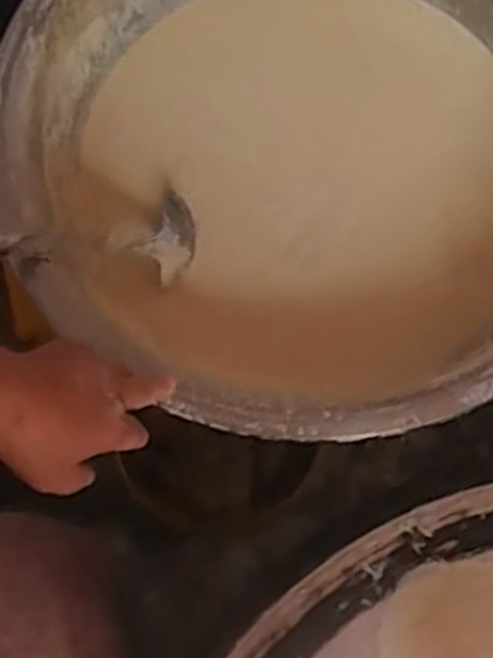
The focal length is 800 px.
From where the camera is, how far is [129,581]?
3.862 ft

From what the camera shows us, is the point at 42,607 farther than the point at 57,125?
No

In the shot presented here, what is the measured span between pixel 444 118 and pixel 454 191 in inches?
3.28

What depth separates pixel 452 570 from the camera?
20.88 inches

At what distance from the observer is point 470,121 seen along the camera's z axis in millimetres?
837

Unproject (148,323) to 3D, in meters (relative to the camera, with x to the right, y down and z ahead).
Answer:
(-0.085, -0.008, 0.722)

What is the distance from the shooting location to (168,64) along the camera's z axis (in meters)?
0.883

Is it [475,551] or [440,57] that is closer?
[475,551]

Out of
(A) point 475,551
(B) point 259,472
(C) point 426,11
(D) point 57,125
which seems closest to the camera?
(A) point 475,551

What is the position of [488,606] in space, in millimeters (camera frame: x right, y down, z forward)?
(154, 173, 522)

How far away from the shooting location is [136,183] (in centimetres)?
88.0

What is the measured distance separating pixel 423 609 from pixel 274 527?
0.485 m

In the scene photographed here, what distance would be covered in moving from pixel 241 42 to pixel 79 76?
0.201 m

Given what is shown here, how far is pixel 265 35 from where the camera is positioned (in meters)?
0.859

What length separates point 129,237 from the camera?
70.5cm

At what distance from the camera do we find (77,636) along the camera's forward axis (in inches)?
22.73

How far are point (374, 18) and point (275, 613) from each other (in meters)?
0.614

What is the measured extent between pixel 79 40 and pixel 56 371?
0.401m

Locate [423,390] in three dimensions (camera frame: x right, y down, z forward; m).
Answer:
(0.133, 0.044, 0.600)

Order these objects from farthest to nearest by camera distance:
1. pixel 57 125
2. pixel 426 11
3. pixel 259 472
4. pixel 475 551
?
pixel 259 472, pixel 426 11, pixel 57 125, pixel 475 551

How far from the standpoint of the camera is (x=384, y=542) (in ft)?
1.769

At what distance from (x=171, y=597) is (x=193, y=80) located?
0.690 meters
